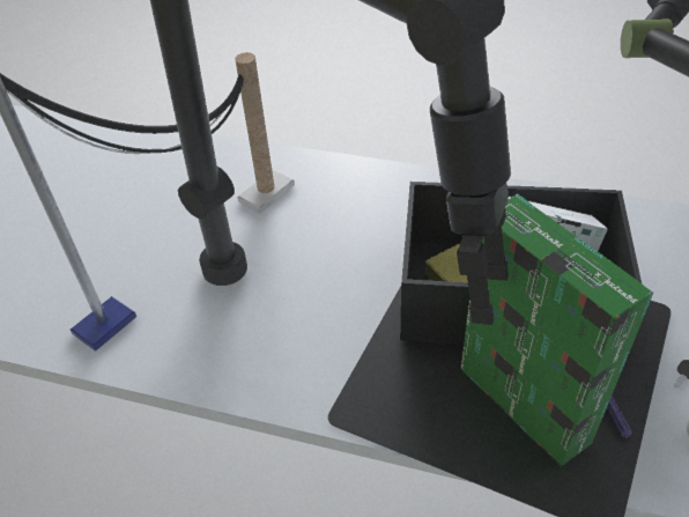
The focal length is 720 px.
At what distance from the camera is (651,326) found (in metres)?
1.008

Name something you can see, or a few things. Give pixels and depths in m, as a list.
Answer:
- box [554, 332]: 0.754 m
- key [687, 371]: 0.953 m

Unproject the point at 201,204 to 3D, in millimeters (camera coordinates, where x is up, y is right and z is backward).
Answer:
(73, -191, -971)

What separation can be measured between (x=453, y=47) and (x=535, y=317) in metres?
0.336

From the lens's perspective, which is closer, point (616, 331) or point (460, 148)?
point (460, 148)

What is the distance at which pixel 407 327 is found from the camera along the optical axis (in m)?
0.989

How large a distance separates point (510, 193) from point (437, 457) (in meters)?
0.395

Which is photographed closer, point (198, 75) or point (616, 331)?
point (616, 331)

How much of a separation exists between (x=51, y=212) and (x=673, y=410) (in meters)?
0.815

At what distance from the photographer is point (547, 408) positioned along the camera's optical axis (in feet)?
2.735

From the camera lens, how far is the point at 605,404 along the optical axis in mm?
817

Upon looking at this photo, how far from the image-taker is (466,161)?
1.988 ft

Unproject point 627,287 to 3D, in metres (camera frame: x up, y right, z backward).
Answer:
(-0.028, 0.269, -0.689)

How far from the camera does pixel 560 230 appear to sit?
74.6cm

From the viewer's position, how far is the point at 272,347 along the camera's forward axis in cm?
101.5

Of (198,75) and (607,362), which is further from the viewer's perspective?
(198,75)

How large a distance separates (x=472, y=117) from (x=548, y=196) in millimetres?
499

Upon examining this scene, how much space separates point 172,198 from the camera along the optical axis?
1.245 meters
